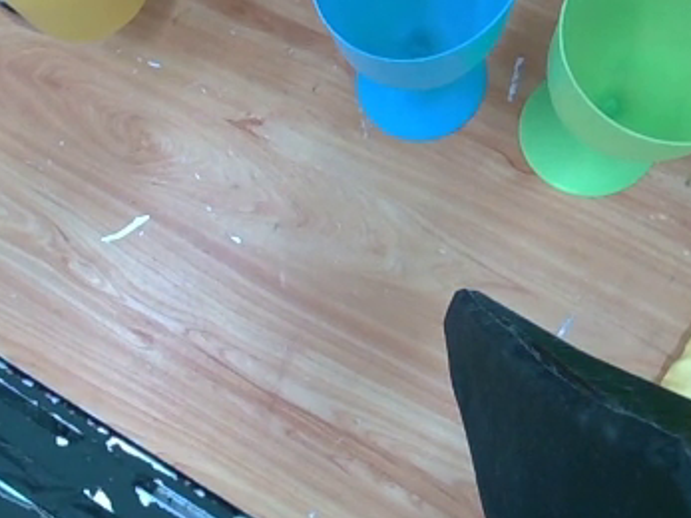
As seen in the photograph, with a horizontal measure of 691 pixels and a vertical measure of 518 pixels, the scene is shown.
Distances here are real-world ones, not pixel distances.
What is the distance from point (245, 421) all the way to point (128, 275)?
114 millimetres

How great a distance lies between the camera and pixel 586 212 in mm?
446

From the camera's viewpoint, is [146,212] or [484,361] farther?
[146,212]

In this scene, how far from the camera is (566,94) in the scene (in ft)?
1.006

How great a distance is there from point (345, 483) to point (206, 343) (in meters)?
0.113

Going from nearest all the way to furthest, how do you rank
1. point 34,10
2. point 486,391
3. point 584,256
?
point 486,391 < point 34,10 < point 584,256

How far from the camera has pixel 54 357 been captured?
472 mm

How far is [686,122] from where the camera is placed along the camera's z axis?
0.362m

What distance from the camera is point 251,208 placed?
465 millimetres

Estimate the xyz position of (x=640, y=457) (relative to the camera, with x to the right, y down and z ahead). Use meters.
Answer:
(0.030, 0.020, 0.085)

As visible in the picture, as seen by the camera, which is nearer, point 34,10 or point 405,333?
point 34,10

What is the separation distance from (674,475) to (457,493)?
0.381 meters

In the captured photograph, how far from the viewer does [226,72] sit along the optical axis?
47.3 cm

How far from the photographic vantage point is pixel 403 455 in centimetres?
44.8

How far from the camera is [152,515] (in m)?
0.460

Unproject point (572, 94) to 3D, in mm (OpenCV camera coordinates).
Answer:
(84, -62, 297)

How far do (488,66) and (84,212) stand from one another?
262mm

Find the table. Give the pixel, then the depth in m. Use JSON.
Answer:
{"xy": [216, 335], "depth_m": 0.463}
